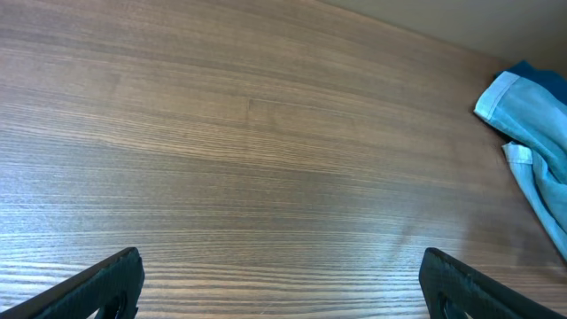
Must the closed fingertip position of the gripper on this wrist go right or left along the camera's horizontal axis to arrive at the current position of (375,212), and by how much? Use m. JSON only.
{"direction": "right", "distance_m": 0.126}

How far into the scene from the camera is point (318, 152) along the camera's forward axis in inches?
15.90

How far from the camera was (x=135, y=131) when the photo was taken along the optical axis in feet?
1.081

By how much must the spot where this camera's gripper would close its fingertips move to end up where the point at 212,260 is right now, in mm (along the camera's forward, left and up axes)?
(200, 72, -70)

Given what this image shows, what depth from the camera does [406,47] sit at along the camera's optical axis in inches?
23.84

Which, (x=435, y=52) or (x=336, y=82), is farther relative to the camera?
(x=435, y=52)

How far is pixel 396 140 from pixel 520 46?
51.7 centimetres

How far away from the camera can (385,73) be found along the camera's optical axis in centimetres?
54.0

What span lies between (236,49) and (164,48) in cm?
10.4

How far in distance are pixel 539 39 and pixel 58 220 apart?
977 millimetres

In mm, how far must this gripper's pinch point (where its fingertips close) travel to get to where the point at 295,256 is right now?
244

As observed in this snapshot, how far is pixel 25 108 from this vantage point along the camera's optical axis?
0.301 m

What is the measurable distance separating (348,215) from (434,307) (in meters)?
0.292

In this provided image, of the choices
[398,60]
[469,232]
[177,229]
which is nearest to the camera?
[177,229]

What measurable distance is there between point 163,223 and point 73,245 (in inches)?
3.10

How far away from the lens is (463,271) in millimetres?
75

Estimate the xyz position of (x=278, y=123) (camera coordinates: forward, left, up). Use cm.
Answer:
(40.3, 0.6, 5.1)

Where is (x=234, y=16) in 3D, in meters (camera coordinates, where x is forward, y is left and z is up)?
(0.472, 0.080, 0.238)

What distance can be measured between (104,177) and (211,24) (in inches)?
11.19

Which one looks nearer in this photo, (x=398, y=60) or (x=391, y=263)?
(x=391, y=263)

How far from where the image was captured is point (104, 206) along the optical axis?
285 mm

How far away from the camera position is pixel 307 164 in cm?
38.9

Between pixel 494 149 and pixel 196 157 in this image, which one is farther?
pixel 494 149

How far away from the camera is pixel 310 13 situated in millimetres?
544

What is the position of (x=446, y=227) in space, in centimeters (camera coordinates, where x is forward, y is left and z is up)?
(42.2, -24.2, -9.9)

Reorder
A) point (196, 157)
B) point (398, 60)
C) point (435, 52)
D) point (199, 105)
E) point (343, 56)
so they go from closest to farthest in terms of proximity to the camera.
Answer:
point (196, 157) < point (199, 105) < point (343, 56) < point (398, 60) < point (435, 52)

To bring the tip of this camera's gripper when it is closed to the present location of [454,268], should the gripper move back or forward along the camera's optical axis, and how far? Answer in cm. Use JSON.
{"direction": "back", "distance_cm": 1.8}
